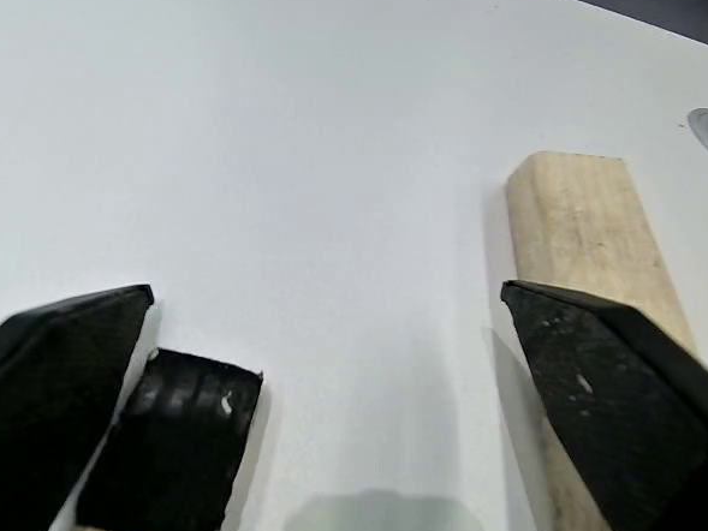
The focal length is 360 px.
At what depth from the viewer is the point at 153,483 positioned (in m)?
0.070

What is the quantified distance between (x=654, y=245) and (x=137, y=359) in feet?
0.491

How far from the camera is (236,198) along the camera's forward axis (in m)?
0.123

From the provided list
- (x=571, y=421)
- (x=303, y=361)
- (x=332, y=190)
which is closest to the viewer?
(x=571, y=421)

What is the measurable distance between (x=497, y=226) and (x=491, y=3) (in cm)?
19.8

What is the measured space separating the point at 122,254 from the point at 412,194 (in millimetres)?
98

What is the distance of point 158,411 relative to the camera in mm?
78

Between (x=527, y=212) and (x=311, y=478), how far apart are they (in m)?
0.108

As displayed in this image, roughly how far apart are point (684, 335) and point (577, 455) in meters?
0.049

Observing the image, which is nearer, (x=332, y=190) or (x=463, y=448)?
(x=463, y=448)

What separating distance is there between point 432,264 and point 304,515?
0.079 metres

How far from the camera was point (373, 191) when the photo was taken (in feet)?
0.441

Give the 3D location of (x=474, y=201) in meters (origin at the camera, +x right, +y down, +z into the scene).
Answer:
(0.046, -0.025, 0.141)

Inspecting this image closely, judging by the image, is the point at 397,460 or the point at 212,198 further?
the point at 212,198

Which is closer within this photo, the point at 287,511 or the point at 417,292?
the point at 287,511

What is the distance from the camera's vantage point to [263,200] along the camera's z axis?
12.4cm

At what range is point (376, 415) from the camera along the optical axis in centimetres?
9.1

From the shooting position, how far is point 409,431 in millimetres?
91

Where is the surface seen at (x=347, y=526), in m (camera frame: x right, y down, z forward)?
(-0.001, 0.058, 0.077)

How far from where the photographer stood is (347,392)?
3.66 inches

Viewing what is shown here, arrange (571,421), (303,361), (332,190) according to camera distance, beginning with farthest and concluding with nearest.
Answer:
(332,190), (303,361), (571,421)

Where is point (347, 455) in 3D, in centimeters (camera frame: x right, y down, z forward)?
(-0.1, 4.6, 8.4)

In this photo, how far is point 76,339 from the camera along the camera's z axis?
0.223 feet
